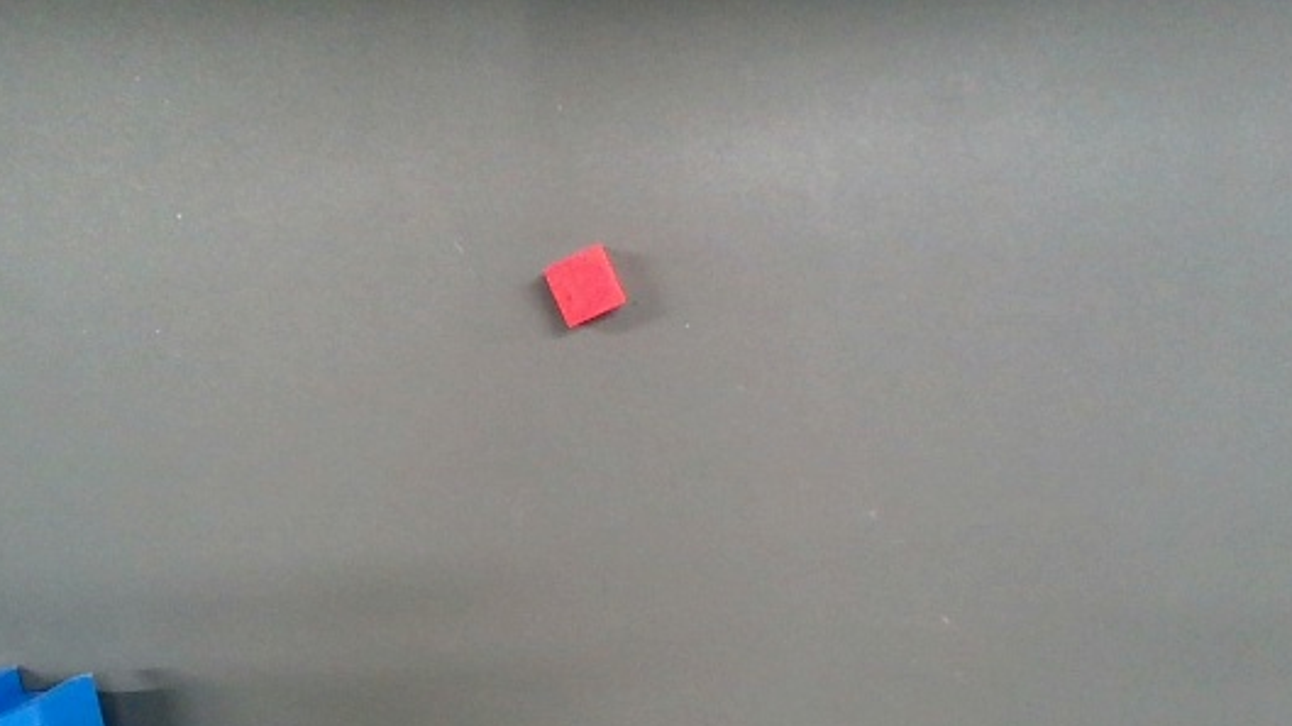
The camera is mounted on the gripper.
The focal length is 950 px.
What's the grasp width for the red cube at (587, 289)? 3.9 cm.
What distance is the red cube at (587, 289) from the camera at? 55.3 cm.
